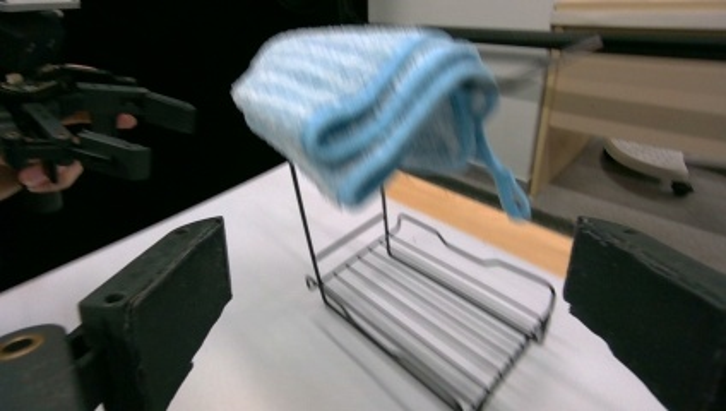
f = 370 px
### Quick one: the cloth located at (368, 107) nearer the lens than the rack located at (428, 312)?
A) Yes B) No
A) Yes

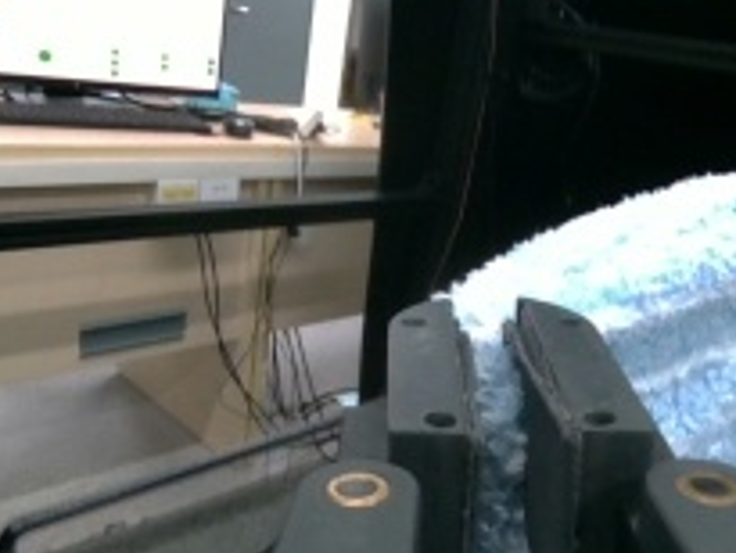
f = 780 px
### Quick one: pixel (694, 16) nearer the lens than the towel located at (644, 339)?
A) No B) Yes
A) No

